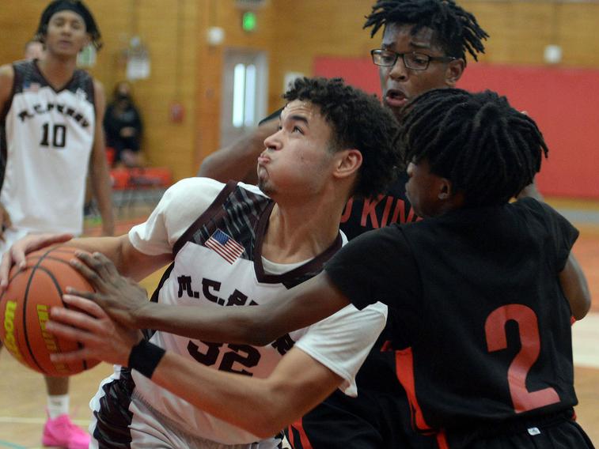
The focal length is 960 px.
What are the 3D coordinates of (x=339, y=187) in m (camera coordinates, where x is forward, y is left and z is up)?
(2.62, -0.11, 0.10)

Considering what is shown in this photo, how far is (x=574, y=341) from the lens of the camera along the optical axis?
743cm

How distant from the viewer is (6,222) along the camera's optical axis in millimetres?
4722

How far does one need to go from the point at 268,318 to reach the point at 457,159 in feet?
1.89

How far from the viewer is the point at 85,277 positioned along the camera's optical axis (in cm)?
225

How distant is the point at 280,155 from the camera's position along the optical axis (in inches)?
98.2

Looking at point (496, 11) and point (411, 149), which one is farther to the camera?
point (496, 11)

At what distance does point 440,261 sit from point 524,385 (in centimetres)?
35

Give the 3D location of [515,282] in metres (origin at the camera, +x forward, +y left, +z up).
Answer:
(2.22, -0.50, -0.13)

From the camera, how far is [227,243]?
2.57m

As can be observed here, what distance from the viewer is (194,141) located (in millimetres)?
16238

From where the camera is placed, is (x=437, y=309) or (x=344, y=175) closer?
(x=437, y=309)

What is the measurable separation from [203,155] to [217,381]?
14529 mm

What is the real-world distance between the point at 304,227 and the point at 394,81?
939 mm

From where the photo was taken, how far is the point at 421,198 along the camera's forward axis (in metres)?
2.35

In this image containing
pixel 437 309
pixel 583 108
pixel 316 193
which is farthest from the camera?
pixel 583 108

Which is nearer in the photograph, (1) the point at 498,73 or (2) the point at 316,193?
(2) the point at 316,193

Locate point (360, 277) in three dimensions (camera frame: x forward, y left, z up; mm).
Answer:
(2159, -137, -120)

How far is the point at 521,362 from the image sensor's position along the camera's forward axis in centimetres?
224

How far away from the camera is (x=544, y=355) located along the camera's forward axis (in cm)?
226

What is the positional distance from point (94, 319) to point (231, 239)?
0.57 meters

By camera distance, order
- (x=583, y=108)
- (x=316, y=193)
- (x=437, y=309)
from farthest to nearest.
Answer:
(x=583, y=108) → (x=316, y=193) → (x=437, y=309)

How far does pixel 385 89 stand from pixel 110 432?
1.51 meters
